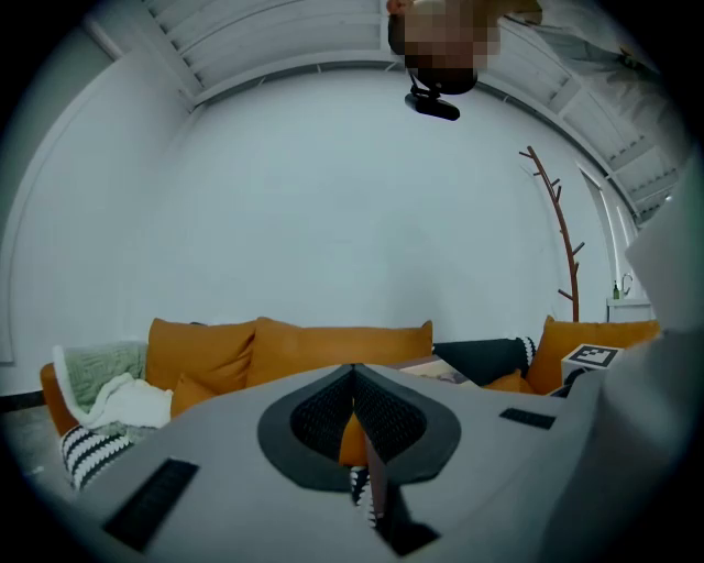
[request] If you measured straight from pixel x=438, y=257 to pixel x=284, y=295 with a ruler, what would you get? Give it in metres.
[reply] 0.643
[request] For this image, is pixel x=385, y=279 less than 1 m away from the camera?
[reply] Yes
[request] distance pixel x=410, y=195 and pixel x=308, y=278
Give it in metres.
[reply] 0.581
